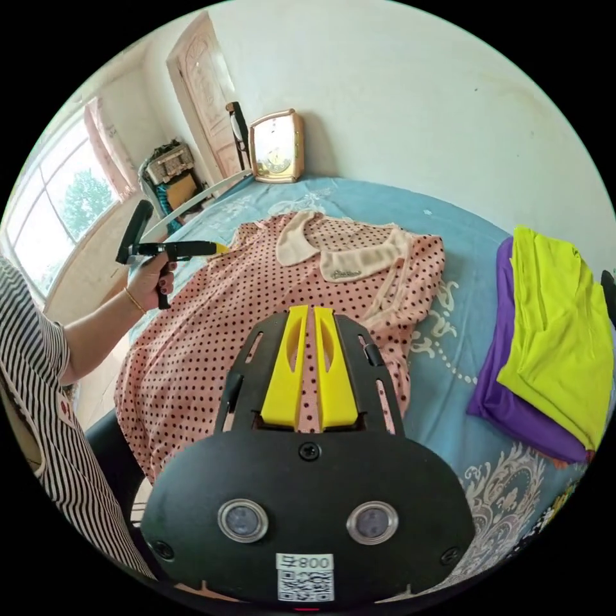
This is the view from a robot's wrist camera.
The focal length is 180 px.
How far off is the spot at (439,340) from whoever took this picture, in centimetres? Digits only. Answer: 26.7
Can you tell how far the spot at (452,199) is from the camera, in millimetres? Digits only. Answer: 475
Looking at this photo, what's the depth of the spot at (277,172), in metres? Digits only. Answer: 0.876
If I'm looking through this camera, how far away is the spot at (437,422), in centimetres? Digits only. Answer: 20.0
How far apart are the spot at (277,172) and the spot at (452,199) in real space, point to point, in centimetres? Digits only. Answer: 94.2
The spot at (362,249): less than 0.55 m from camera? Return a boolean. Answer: true
